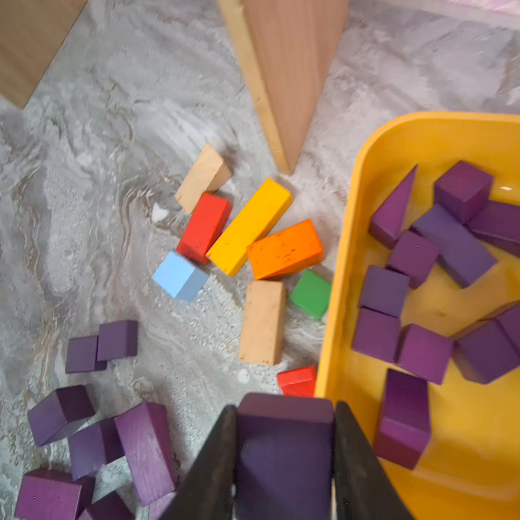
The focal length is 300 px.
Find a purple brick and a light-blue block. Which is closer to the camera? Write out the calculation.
Purple brick: pixel (404, 429), depth ≈ 19.1 cm
Light-blue block: pixel (177, 275), depth ≈ 25.3 cm
Depths: 19.1 < 25.3
Answer: purple brick
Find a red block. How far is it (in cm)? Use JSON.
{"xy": [212, 211], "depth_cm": 28.0}
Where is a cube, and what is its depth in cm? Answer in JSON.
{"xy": [63, 411], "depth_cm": 24.0}
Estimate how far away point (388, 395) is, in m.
0.205
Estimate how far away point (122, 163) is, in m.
0.337
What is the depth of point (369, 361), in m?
0.231
